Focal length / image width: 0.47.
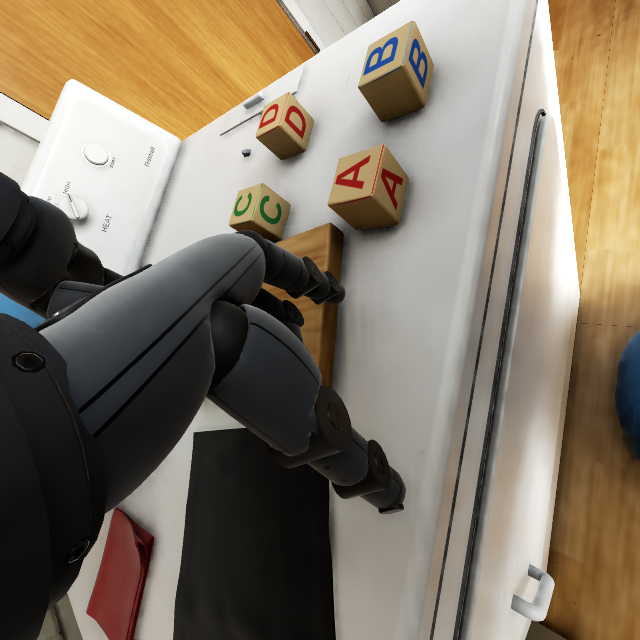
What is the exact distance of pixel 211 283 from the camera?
0.089 m

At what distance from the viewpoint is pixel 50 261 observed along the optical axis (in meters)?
0.212

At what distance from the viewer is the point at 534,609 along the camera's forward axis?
1.091 feet

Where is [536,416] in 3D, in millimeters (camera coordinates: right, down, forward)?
(251, 112, 372)

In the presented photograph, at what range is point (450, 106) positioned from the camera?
9.26 inches

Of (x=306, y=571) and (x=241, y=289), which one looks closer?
(x=241, y=289)

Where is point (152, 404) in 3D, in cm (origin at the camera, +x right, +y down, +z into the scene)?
(-3.2, 1.6, 6.1)

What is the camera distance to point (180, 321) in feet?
0.236

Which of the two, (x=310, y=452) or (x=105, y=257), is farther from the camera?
(x=105, y=257)

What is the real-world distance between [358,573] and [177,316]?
19.4 cm

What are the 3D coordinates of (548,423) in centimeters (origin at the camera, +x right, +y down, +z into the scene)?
(33.4, 15.1, 46.9)

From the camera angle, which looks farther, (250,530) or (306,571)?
(250,530)

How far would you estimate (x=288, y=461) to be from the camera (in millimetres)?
108

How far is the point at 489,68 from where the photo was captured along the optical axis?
223mm

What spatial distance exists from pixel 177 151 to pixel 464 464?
662mm

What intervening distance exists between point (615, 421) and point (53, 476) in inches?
41.96

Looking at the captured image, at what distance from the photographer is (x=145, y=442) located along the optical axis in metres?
0.061

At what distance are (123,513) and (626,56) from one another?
1.652m

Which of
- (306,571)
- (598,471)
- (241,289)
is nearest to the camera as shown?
(241,289)

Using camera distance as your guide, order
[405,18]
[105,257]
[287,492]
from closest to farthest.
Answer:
[287,492]
[405,18]
[105,257]

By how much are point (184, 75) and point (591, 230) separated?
1.297m

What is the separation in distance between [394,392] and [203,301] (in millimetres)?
151

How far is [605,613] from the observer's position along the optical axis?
700mm
